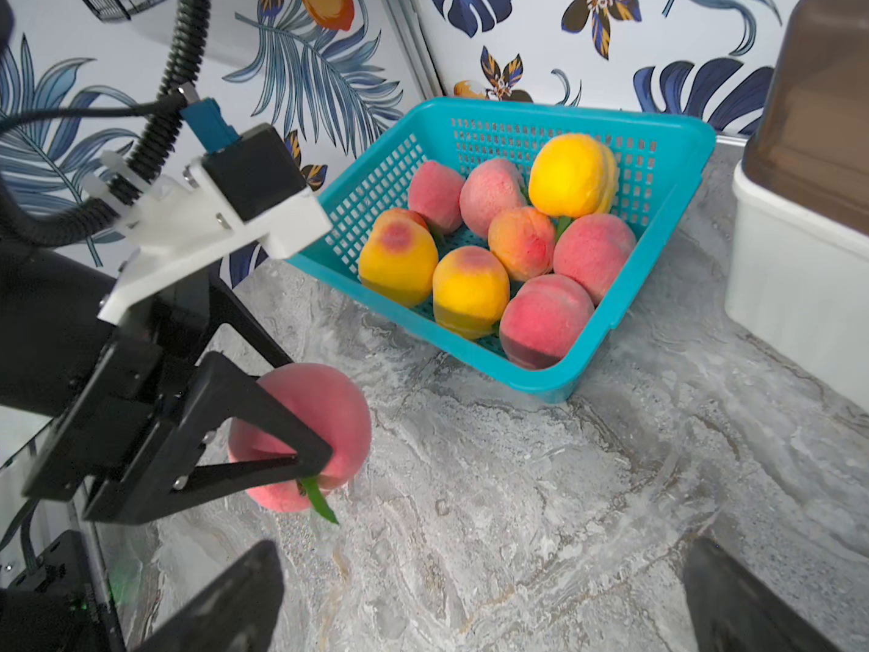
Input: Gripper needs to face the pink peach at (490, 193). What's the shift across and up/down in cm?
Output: 0.0 cm right / 1.6 cm up.
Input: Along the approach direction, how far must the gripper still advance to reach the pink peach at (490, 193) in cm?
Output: Roughly 37.5 cm.
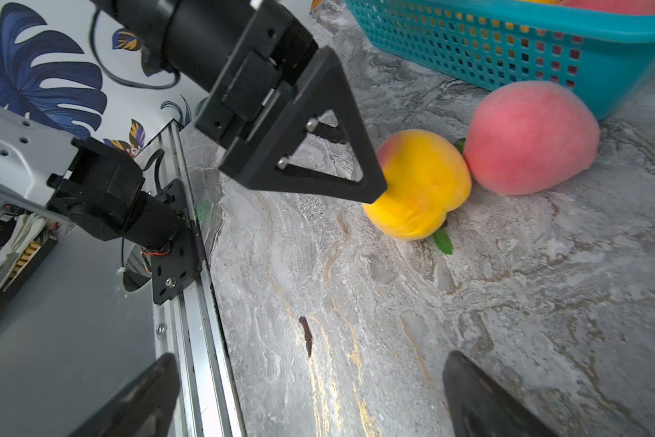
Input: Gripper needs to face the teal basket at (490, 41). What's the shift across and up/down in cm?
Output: 13.9 cm right / 10.7 cm up.
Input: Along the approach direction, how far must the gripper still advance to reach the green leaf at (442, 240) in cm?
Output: Roughly 13.3 cm.
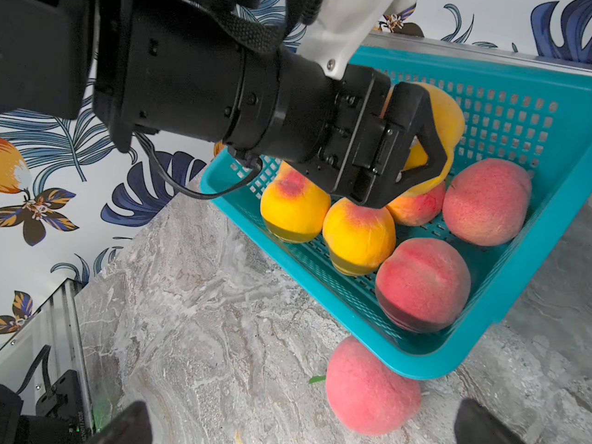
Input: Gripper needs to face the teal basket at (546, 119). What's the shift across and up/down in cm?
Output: 21.0 cm right / 5.6 cm up.
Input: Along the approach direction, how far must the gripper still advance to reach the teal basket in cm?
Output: Roughly 22.9 cm.
